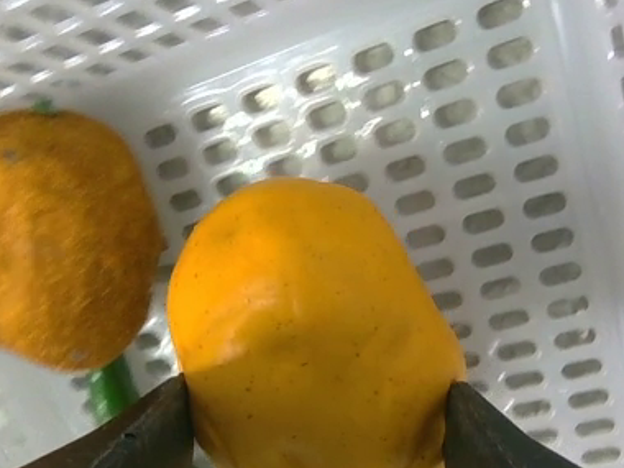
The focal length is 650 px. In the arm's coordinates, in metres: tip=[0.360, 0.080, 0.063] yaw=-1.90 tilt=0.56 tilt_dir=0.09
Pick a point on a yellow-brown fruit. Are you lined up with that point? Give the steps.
Yellow-brown fruit: at (45, 215)
Going straight down, the gripper lands at: (318, 395)
Gap right in the image ~ -0.066 m
Gap up in the image ~ 0.038 m
Image right, in the arm's axes = (cos(yaw), sin(yaw)) = (cos(-1.90), sin(-1.90)) = (-0.323, -0.946)
Image up, in the arm's axes = (-sin(yaw), cos(yaw)) = (0.946, -0.323)
Move = gap right * image right + gap up * image up = -0.066 * (-0.323, -0.946) + 0.038 * (0.946, -0.323) = (0.057, 0.050) m
Goal = tip + move = (0.360, 0.080) + (0.057, 0.050) = (0.417, 0.130) m
Distance to move = sqrt(0.057**2 + 0.050**2) = 0.076 m
Lined up (within 0.02 m)? 0.076 >= 0.02, so no
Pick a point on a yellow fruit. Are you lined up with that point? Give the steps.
Yellow fruit: at (322, 358)
Going straight down, the gripper lands at: (318, 395)
Gap right in the image ~ 0.007 m
Gap up in the image ~ 0.018 m
Image right, in the arm's axes = (cos(yaw), sin(yaw)) = (cos(-1.90), sin(-1.90)) = (-0.323, -0.946)
Image up, in the arm's axes = (-sin(yaw), cos(yaw)) = (0.946, -0.323)
Move = gap right * image right + gap up * image up = 0.007 * (-0.323, -0.946) + 0.018 * (0.946, -0.323) = (0.015, -0.012) m
Goal = tip + move = (0.360, 0.080) + (0.015, -0.012) = (0.375, 0.068) m
Distance to move = sqrt(0.015**2 + (-0.012)**2) = 0.019 m
Lined up (within 0.02 m)? 0.019 < 0.02, so yes
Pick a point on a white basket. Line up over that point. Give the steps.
White basket: at (596, 122)
Going straight down, the gripper lands at: (318, 395)
Gap right in the image ~ 0.057 m
Gap up in the image ~ 0.059 m
Image right, in the arm's axes = (cos(yaw), sin(yaw)) = (cos(-1.90), sin(-1.90)) = (-0.323, -0.946)
Image up, in the arm's axes = (-sin(yaw), cos(yaw)) = (0.946, -0.323)
Move = gap right * image right + gap up * image up = 0.057 * (-0.323, -0.946) + 0.059 * (0.946, -0.323) = (0.037, -0.073) m
Goal = tip + move = (0.360, 0.080) + (0.037, -0.073) = (0.397, 0.007) m
Distance to move = sqrt(0.037**2 + (-0.073)**2) = 0.082 m
Lined up to begin with (within 0.02 m)? 0.082 >= 0.02, so no
